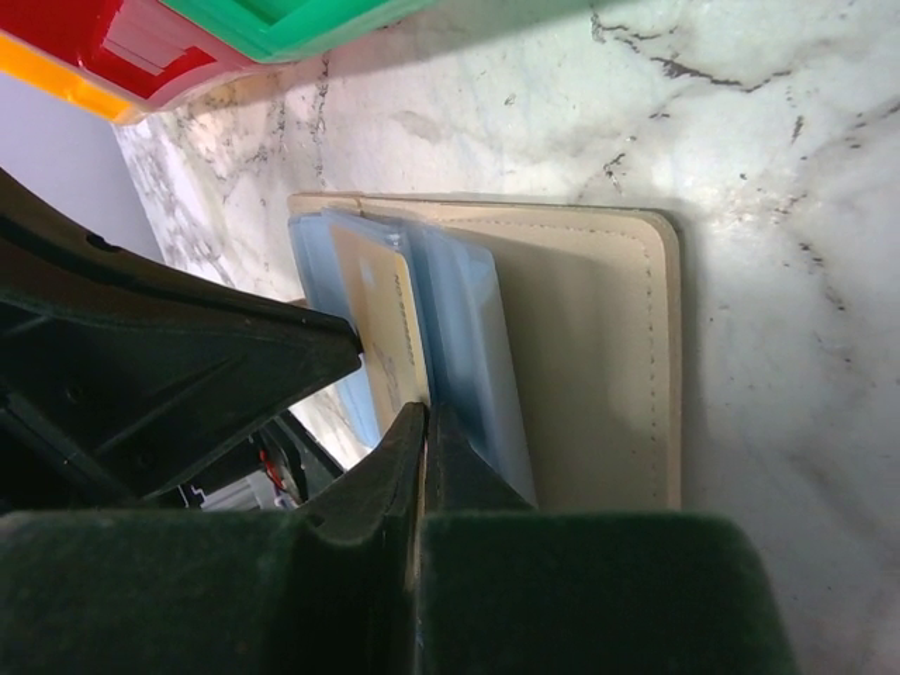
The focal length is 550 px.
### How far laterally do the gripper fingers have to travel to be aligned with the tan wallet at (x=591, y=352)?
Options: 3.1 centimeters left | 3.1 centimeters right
3.1 centimeters right

